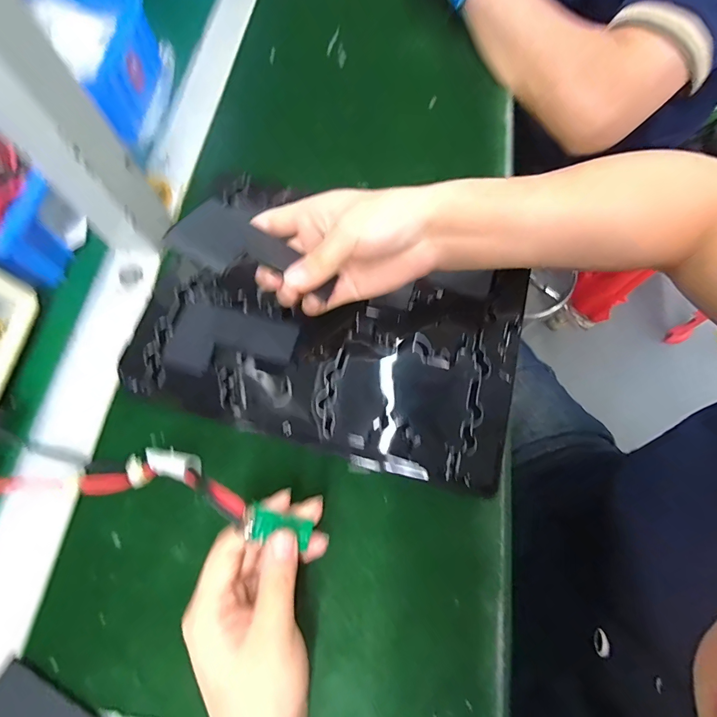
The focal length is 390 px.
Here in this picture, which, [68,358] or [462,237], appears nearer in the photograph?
[462,237]

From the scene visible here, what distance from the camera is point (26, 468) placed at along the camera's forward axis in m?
0.260

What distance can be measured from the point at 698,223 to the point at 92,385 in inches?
17.22

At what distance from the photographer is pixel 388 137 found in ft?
1.285

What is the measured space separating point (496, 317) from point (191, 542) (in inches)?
11.04

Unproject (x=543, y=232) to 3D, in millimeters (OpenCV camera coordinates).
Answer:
(122, -84, 255)

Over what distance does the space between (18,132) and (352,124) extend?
0.914 ft

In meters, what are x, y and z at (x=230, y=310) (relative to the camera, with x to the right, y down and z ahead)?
(-0.106, -0.040, 0.319)

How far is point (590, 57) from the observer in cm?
34.6

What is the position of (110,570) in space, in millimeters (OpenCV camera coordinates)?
(-168, 143, 261)

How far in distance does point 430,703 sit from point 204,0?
73.4cm

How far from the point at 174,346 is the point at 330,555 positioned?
199 mm

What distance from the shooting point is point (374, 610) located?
246 millimetres

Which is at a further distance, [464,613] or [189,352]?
[189,352]

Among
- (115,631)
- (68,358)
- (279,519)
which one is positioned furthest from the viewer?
(68,358)

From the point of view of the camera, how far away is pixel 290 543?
8.06 inches

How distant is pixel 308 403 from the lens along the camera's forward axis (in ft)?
0.947

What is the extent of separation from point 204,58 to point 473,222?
405 mm

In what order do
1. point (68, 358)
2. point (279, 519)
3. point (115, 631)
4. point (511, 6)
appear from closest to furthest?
point (279, 519)
point (115, 631)
point (68, 358)
point (511, 6)

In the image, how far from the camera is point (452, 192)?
24.4 cm

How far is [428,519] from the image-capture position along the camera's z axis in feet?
0.883

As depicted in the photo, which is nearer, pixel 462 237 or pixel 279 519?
pixel 279 519

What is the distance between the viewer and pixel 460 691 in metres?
0.233
